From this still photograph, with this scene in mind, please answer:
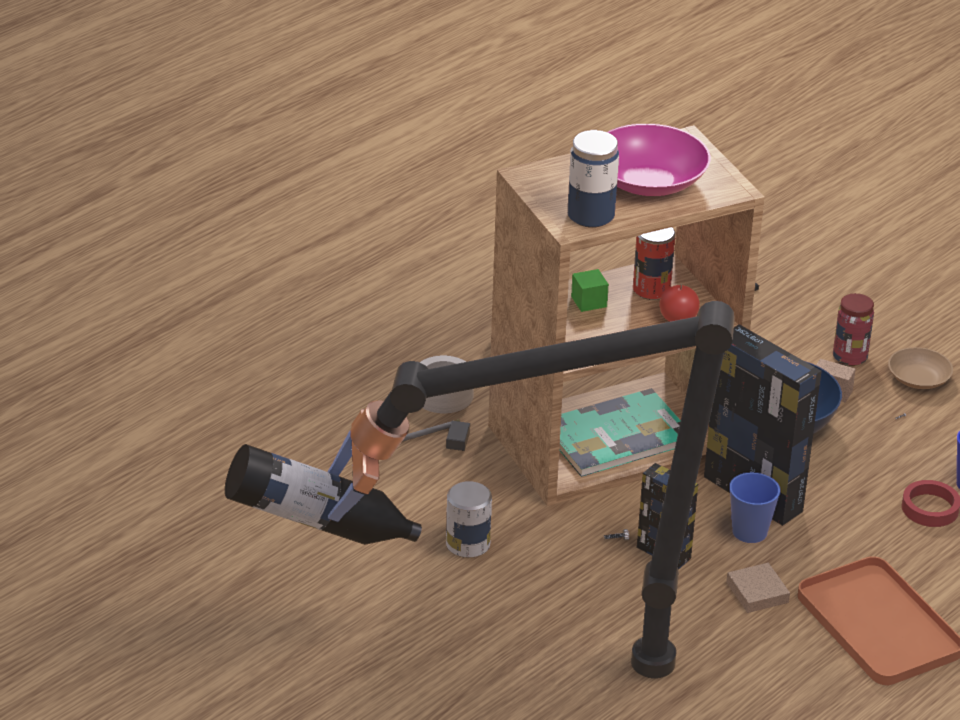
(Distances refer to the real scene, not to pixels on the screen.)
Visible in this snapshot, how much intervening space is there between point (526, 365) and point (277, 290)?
123.4cm

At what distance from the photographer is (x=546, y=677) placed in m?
4.02

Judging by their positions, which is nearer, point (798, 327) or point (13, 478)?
point (13, 478)

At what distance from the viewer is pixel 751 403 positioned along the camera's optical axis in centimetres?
425.6

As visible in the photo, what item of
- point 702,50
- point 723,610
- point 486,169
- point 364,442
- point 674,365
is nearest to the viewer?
point 364,442

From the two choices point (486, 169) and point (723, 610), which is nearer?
point (723, 610)

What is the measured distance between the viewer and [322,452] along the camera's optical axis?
14.625 ft

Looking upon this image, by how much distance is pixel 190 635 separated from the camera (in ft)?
13.37

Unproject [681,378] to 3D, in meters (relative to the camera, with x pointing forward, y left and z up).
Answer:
(4.580, -0.361, -0.033)

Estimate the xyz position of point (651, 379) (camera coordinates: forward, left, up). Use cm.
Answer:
(462.3, -31.1, -3.5)

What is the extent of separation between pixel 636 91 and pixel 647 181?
52.19 inches

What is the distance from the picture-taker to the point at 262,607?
4.13 metres

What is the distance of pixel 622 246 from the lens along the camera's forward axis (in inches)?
196.83

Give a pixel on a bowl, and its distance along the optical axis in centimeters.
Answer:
(920, 367), 469.6 centimeters

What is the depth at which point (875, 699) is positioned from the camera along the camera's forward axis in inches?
157.29

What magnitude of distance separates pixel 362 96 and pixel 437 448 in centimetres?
121.1

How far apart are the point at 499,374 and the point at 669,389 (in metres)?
0.93

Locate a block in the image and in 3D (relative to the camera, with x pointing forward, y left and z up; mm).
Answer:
(589, 290), at (4318, -185, 118)

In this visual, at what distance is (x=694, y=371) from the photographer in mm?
3682
